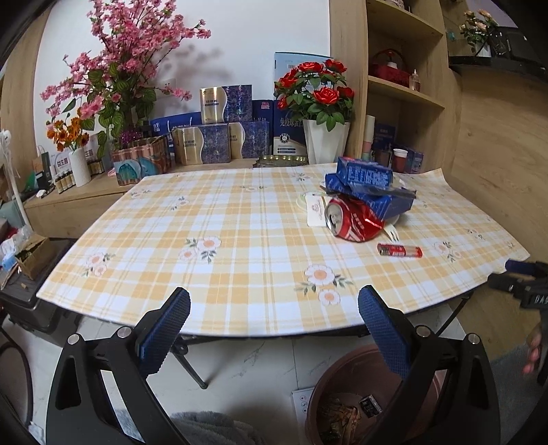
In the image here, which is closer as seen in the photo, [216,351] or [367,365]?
[367,365]

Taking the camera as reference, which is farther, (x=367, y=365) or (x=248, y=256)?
(x=367, y=365)

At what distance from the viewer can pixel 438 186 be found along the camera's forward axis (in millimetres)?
645

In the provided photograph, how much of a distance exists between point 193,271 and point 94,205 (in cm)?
80.9

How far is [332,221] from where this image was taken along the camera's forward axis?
1.119 ft

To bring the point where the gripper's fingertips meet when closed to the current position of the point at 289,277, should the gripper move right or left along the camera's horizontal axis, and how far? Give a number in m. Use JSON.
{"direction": "right", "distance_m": 0.022}

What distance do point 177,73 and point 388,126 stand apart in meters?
1.103

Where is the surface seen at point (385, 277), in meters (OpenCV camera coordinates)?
(0.157, 0.069, 0.257)

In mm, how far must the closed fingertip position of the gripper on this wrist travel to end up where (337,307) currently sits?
130

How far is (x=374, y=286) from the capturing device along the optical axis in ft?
0.804

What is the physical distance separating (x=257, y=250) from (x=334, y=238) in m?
0.129

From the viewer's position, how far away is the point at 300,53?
690mm

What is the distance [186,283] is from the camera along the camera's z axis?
0.246 m

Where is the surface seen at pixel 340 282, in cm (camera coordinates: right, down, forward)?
(8.7, 7.0, 25.4)

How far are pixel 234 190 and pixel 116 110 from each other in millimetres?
802

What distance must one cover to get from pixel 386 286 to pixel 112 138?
47.43 inches

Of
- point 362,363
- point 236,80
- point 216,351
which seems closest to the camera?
point 362,363

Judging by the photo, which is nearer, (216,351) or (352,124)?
(216,351)

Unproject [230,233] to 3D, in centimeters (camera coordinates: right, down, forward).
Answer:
(-7.0, 1.0, 34.4)

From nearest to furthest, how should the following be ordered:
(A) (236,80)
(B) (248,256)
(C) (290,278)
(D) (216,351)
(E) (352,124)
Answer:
(C) (290,278)
(B) (248,256)
(D) (216,351)
(E) (352,124)
(A) (236,80)

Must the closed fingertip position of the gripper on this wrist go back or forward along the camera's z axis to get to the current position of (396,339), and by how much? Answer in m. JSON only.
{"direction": "back", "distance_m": 0.068}

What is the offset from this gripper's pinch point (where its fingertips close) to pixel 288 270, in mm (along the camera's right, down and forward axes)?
(22, 21, 143)

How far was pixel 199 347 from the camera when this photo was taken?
0.618 m

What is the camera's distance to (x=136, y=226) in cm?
35.8

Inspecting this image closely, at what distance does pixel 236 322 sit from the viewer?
0.204 meters

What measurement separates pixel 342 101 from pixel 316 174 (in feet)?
0.939

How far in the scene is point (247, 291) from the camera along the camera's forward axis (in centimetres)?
24.1
